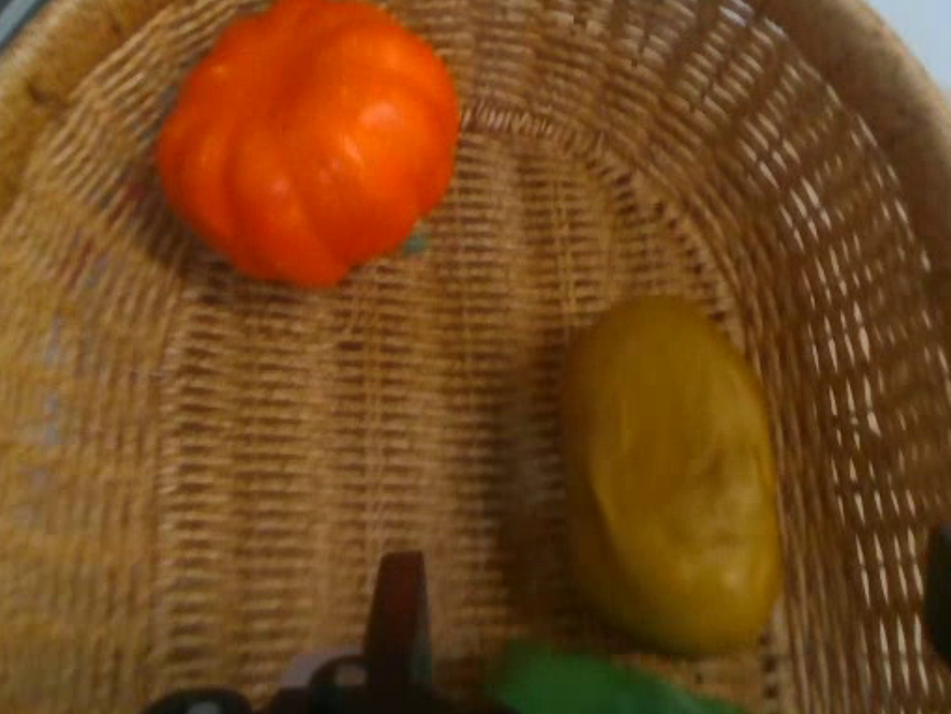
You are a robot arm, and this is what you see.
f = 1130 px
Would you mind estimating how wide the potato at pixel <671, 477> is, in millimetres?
That'd be about 50 millimetres.
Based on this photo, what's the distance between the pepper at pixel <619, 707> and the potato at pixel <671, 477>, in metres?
I get 0.055 metres.
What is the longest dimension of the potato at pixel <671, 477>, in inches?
Around 3.5 inches, longest side.
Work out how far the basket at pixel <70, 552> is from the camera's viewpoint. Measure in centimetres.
Maybe 29.4 centimetres.
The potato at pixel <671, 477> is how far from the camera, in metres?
Approximately 0.268 metres.
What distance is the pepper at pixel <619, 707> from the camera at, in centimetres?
It's about 24.5 centimetres away.
